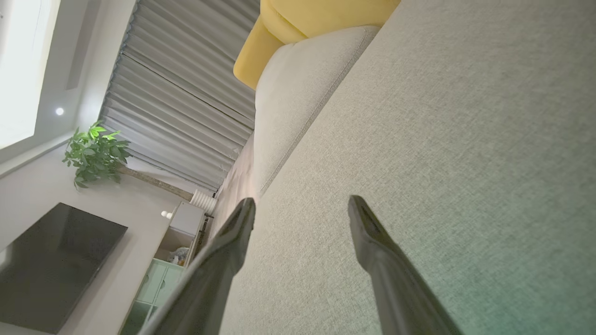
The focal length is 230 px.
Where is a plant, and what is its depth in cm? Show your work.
Pixel: (95, 154)
Edge pixels: (91, 126), (100, 180)
Apparent size = √((100 - 91)² + (180 - 126)²) = 55 px
Actual size ≈ 70.2 cm
Depth = focal length · actual size / apparent size = 230 · 70.2 / 55 = 293.6 cm
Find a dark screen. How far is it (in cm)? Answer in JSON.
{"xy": [51, 265], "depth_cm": 189.1}
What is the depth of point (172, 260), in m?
2.59
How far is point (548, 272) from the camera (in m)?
0.10
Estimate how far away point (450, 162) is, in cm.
15.3
